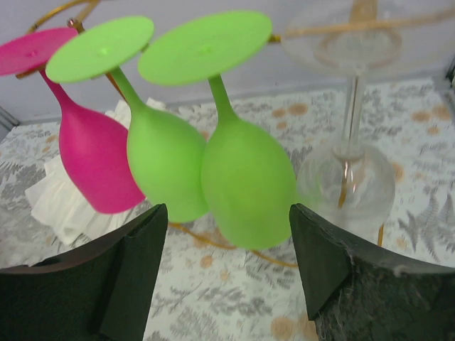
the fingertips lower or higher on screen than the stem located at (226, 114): lower
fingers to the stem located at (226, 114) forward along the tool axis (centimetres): 7
